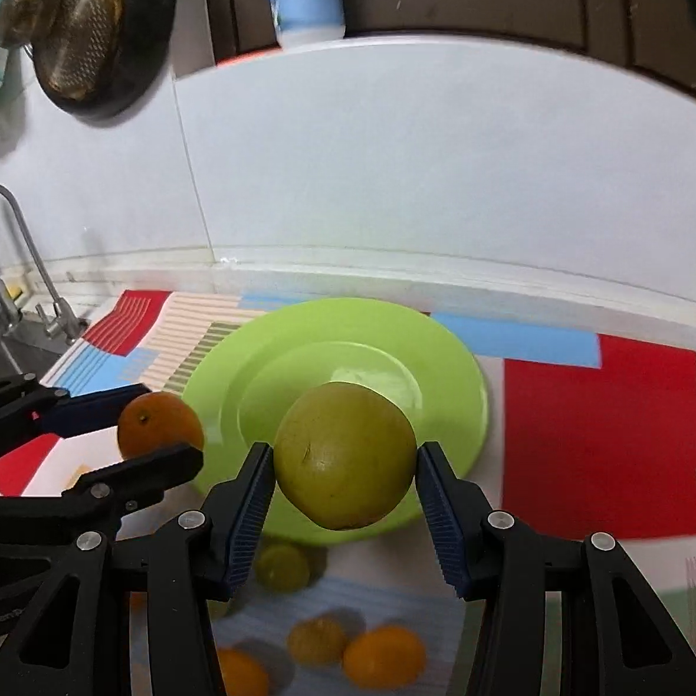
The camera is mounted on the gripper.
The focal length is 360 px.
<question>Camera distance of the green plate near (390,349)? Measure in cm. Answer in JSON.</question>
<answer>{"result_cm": 28.9}</answer>
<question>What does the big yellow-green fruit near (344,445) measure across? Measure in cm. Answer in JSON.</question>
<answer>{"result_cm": 4.5}</answer>
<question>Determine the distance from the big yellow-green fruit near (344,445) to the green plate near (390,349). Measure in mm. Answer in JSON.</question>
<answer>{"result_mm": 193}</answer>
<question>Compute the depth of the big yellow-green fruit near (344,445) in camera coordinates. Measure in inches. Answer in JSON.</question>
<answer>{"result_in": 4.0}</answer>
